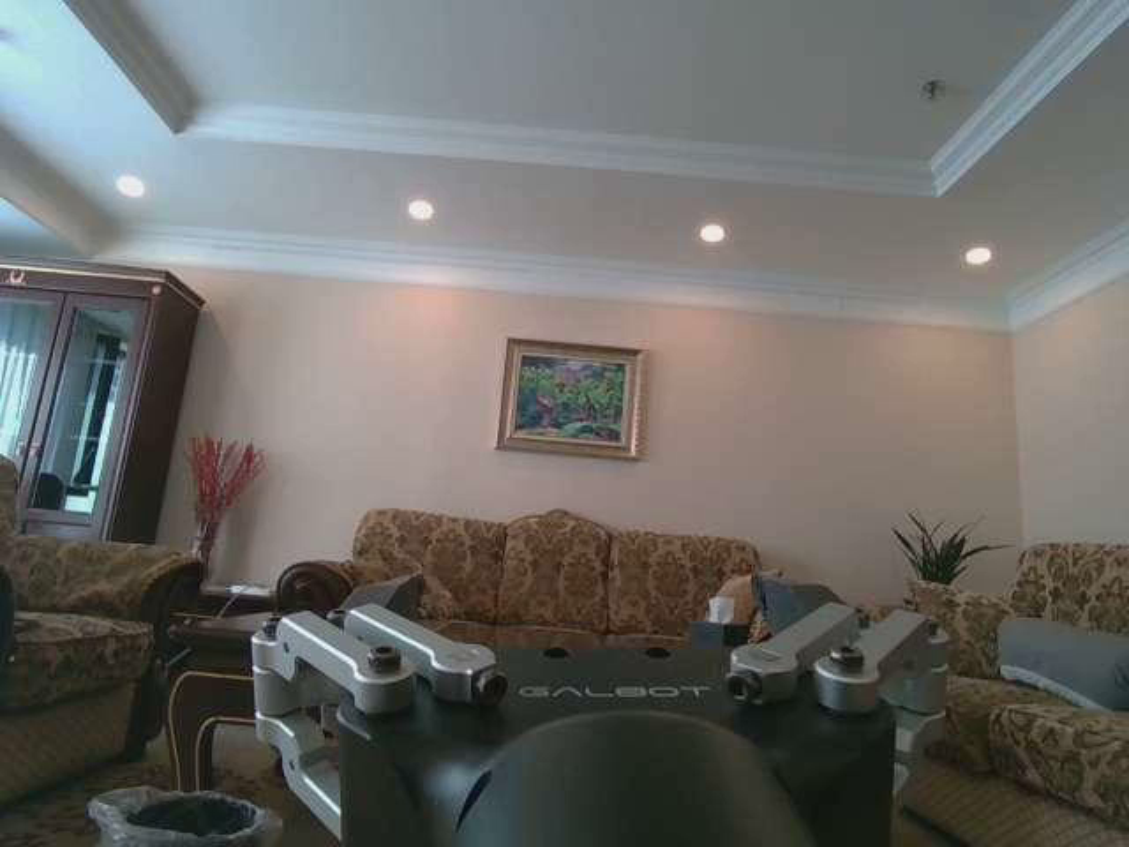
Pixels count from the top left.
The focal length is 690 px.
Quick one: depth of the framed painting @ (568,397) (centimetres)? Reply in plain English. The framed painting @ (568,397) is at a depth of 388.8 centimetres.
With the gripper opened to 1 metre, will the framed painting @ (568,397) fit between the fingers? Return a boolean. true
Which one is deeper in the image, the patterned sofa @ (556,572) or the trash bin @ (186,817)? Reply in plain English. In terms of distance to the camera, between the trash bin @ (186,817) and the patterned sofa @ (556,572) the larger belongs to the patterned sofa.
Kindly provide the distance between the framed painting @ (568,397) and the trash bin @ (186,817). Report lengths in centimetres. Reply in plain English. The vector from the framed painting @ (568,397) to the trash bin @ (186,817) has a length of 293.4 centimetres.
